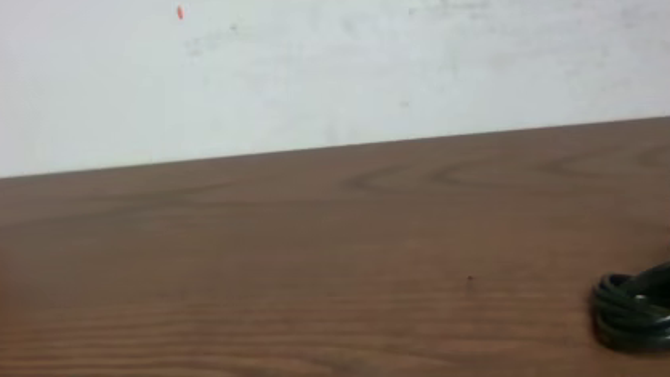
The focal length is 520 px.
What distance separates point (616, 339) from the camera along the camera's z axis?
29.9 cm

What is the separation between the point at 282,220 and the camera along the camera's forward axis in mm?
495

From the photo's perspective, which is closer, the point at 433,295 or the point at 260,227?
the point at 433,295

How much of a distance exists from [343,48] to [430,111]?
0.121 meters

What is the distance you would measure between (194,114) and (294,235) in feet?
0.782

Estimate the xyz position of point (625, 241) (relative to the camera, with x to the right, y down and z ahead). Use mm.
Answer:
(229, 41, 395)

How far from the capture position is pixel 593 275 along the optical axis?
0.366m

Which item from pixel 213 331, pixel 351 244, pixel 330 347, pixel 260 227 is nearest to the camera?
pixel 330 347

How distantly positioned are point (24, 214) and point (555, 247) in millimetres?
547

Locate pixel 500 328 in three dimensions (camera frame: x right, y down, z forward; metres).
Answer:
(0.109, 0.092, 0.332)

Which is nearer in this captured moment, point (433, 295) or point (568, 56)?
point (433, 295)

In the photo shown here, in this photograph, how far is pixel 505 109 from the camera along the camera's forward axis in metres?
0.597

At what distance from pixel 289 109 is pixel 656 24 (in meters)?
0.407

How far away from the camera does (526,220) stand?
17.29 inches

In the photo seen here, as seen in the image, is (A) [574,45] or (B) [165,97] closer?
(A) [574,45]

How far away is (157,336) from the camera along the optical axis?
375 mm

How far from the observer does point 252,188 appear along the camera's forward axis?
0.563 metres

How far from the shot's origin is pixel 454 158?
565 millimetres

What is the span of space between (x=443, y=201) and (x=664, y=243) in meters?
0.185

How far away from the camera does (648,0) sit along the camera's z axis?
53.4 cm

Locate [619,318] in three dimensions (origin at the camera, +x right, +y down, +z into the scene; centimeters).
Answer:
(17.1, 7.8, 29.9)

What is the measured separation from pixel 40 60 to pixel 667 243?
0.654m

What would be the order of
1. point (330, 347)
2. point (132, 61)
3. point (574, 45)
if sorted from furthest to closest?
point (132, 61) > point (574, 45) > point (330, 347)
